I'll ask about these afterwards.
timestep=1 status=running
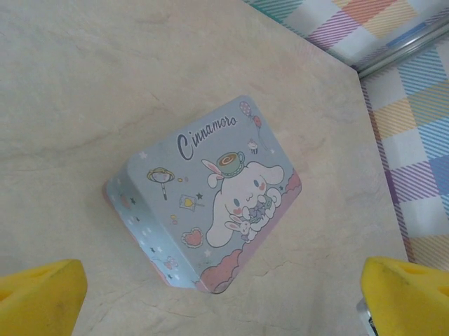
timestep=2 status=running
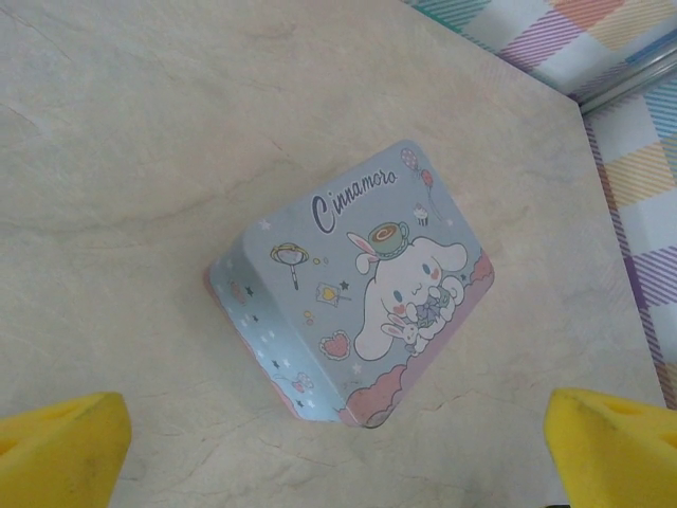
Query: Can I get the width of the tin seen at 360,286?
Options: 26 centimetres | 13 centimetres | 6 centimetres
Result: 13 centimetres
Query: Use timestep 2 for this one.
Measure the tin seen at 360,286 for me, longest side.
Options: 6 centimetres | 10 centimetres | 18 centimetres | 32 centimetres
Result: 18 centimetres
